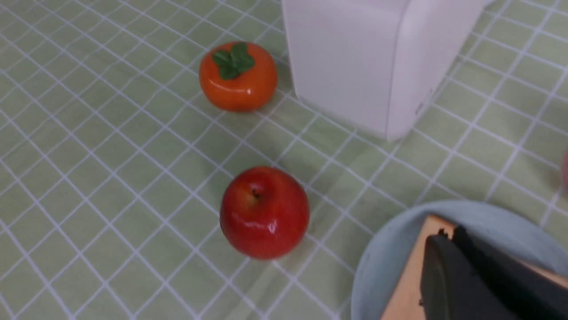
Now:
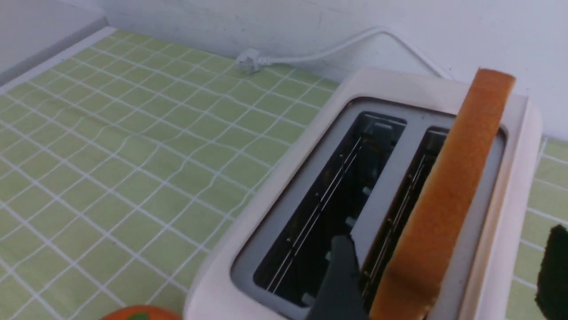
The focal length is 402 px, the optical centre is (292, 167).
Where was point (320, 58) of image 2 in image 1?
out of view
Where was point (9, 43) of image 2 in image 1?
out of view
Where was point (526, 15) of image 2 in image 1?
out of view
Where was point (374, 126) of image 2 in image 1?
out of view
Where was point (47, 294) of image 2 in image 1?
[168, 55]
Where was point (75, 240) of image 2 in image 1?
[182, 24]
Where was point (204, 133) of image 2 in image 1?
out of view
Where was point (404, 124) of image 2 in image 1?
out of view
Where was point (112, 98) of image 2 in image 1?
out of view
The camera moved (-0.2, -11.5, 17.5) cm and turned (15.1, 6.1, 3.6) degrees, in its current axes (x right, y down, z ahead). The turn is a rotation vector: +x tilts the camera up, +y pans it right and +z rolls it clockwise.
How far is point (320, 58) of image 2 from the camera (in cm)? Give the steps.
Same point in image 1: out of view, so can't triangulate
Depth ≈ 56.9 cm
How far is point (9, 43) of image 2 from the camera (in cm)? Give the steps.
Same point in image 1: out of view, so can't triangulate
Depth ≈ 76.9 cm
